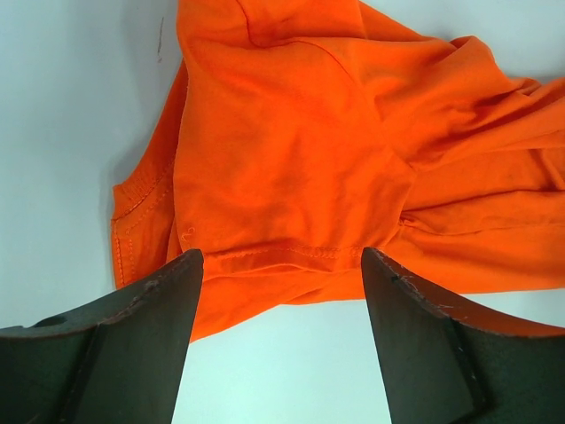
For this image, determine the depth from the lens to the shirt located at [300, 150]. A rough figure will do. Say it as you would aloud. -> Twenty-three centimetres.
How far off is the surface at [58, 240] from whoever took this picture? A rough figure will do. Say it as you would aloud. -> Twenty-one centimetres.
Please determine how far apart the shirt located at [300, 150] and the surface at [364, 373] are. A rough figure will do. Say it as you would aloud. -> Twenty-two centimetres.
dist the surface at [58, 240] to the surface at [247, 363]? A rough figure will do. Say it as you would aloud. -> Sixteen centimetres.
